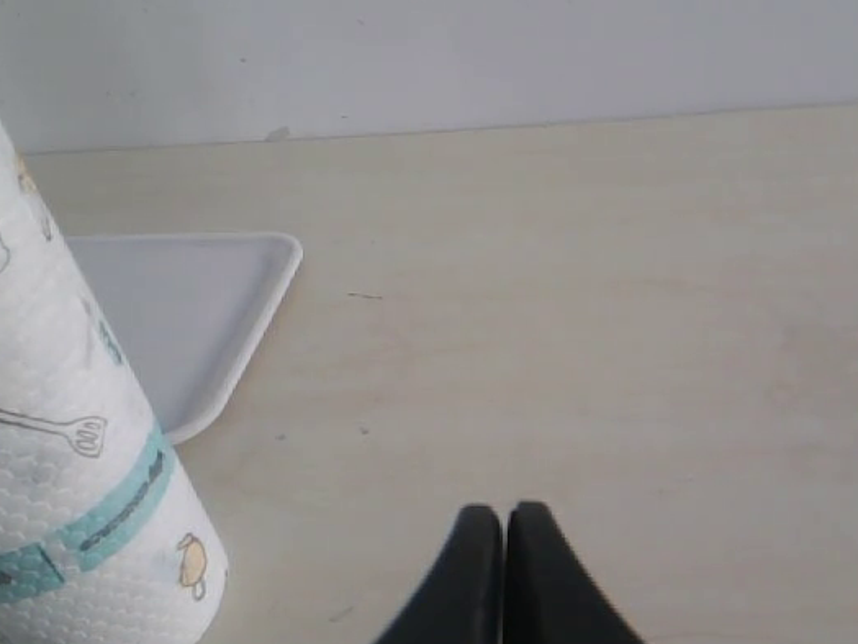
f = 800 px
How distant is the tray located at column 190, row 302 from the gripper fingertips? Measure in cm. Answer in JSON. -> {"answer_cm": 40.4}
4.7 cm forward along the gripper axis — would that still leave it short of the roll? Answer in JSON. -> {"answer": true}
Am I to the right of the roll, meaning I should slide left? Answer in JSON. -> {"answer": true}
